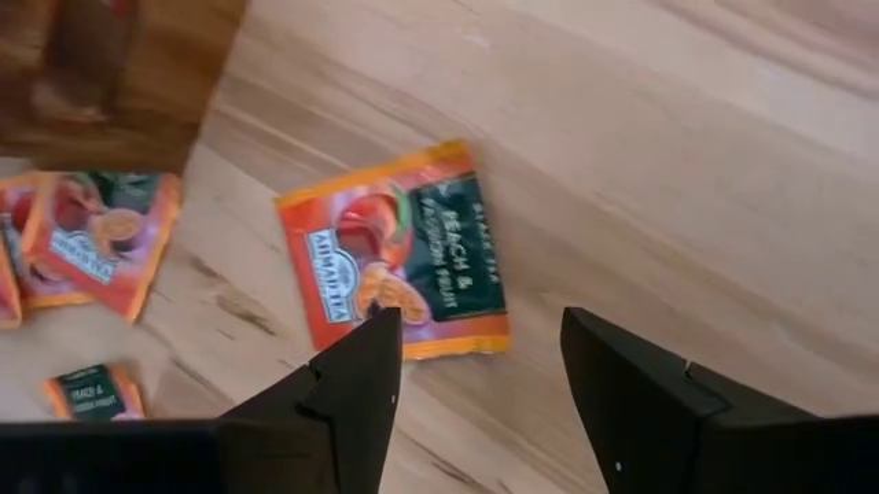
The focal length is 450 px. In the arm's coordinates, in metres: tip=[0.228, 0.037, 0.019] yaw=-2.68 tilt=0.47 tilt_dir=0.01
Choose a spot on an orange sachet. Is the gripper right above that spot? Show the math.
Orange sachet: at (389, 239)
Going straight down, the gripper lands at: (523, 294)
Error right in the image ~ -0.044 m
Error up in the image ~ 0.015 m
Image right, in the arm's axes = (cos(yaw), sin(yaw)) = (cos(-2.68), sin(-2.68)) = (-0.895, -0.445)
Image up, in the arm's axes = (-sin(yaw), cos(yaw)) = (0.445, -0.895)
Move = error right * image right + error up * image up = -0.044 * (-0.895, -0.445) + 0.015 * (0.445, -0.895) = (0.046, 0.006) m
Target = tip + move = (0.228, 0.037) + (0.046, 0.006) = (0.274, 0.043) m
Distance to move = sqrt(0.046**2 + 0.006**2) = 0.046 m
Lined up (within 0.02 m)? 0.046 >= 0.02, so no
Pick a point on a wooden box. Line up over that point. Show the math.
Wooden box: at (111, 62)
Going straight down, the gripper lands at: (523, 294)
Error right in the image ~ -0.119 m
Error up in the image ~ 0.069 m
Image right, in the arm's axes = (cos(yaw), sin(yaw)) = (cos(-2.68), sin(-2.68)) = (-0.895, -0.445)
Image up, in the arm's axes = (-sin(yaw), cos(yaw)) = (0.445, -0.895)
Move = error right * image right + error up * image up = -0.119 * (-0.895, -0.445) + 0.069 * (0.445, -0.895) = (0.137, -0.009) m
Target = tip + move = (0.228, 0.037) + (0.137, -0.009) = (0.365, 0.028) m
Distance to move = sqrt(0.137**2 + (-0.009)**2) = 0.137 m
Lined up before the move (within 0.02 m)? 0.137 >= 0.02, so no
